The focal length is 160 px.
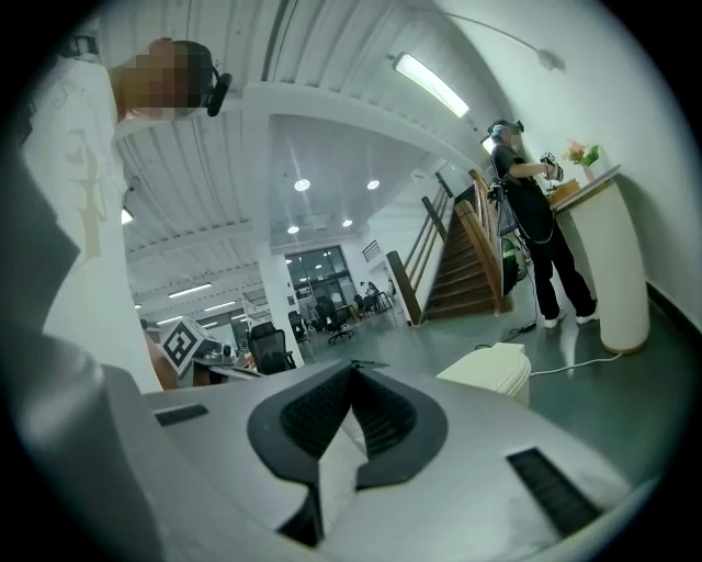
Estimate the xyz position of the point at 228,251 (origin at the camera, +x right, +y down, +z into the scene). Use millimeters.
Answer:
(-2761, -617, 3200)

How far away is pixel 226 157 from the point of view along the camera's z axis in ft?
4.541

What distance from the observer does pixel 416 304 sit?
2.751 metres

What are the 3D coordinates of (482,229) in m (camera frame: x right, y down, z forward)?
(1.427, -0.541, 1.499)

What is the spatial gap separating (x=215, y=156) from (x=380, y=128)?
75.92 inches

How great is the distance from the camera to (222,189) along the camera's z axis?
1766 mm

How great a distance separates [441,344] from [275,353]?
2.048 m

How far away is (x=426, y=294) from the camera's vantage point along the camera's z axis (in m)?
2.988

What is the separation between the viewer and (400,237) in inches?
128.41

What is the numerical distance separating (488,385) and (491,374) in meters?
0.048

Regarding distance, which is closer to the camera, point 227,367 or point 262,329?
point 227,367

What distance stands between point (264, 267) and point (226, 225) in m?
1.051

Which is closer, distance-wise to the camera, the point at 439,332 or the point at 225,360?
the point at 225,360

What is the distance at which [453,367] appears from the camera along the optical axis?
446 mm

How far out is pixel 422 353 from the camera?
1583mm

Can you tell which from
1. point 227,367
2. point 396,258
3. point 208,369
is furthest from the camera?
point 396,258

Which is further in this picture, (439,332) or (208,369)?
(439,332)

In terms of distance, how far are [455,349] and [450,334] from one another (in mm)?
436

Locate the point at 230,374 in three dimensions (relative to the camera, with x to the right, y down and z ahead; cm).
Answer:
(-16.3, 12.9, 17.6)

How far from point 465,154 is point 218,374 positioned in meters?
4.366

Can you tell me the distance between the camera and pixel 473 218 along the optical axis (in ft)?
5.046

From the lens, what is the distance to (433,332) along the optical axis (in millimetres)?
2046

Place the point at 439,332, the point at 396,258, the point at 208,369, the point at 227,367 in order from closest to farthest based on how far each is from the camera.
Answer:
1. the point at 208,369
2. the point at 227,367
3. the point at 439,332
4. the point at 396,258
